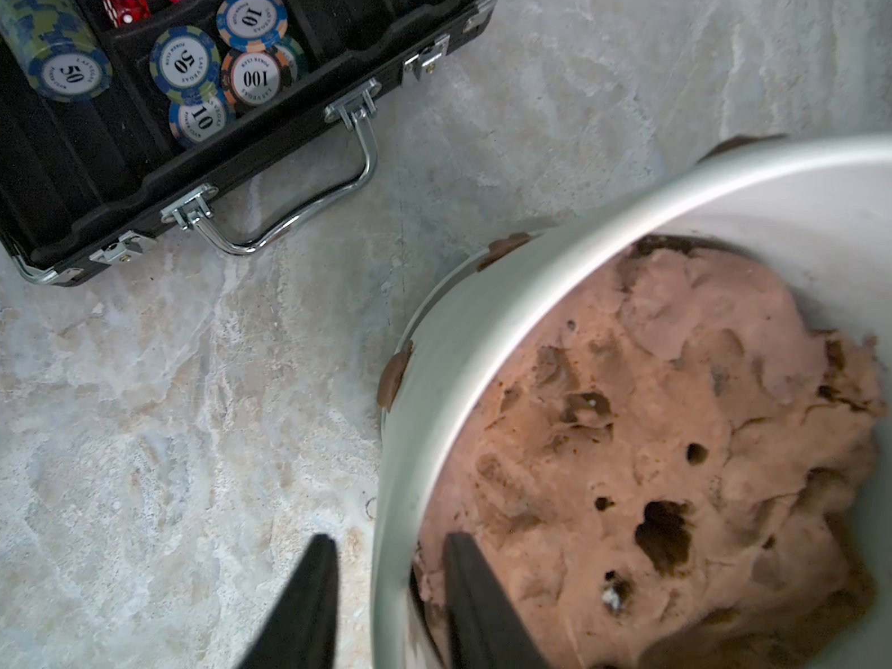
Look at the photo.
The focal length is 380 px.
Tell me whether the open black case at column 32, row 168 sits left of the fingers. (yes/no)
yes
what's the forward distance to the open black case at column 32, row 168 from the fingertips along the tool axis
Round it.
0.17 m in the pointing direction.
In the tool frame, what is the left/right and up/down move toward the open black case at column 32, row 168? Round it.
It's 0.21 m left and 0.07 m up in the gripper's frame.
